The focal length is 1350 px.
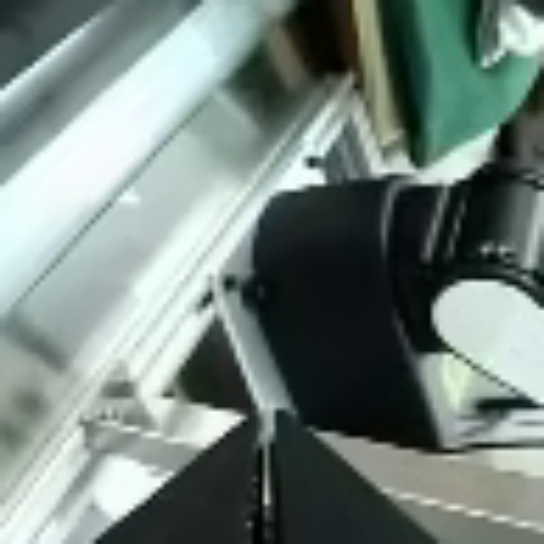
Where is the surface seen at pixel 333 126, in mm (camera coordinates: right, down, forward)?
(36, -85, 782)

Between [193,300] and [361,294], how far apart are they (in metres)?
0.080

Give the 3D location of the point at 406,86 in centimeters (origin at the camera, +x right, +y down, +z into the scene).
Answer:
(8.2, -11.3, 82.3)

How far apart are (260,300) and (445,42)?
24.6 centimetres

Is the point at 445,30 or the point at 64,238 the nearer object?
the point at 64,238

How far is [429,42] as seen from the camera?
0.801 m

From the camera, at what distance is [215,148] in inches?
26.83

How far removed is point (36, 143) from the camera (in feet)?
1.791

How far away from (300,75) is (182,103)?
14.6 cm

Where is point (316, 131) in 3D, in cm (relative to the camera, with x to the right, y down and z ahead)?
(2.5, -7.9, 75.9)

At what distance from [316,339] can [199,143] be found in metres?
0.113

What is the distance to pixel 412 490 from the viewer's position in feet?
1.381

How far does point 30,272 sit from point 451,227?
0.207 m

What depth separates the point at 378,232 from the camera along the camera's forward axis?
626 millimetres

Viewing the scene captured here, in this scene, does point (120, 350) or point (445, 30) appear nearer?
point (120, 350)

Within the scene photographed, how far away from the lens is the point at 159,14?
25.52 inches

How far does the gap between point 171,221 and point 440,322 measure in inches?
5.28

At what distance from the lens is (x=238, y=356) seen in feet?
2.094

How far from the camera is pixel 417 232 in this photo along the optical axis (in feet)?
2.070

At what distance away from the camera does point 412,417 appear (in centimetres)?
65.4
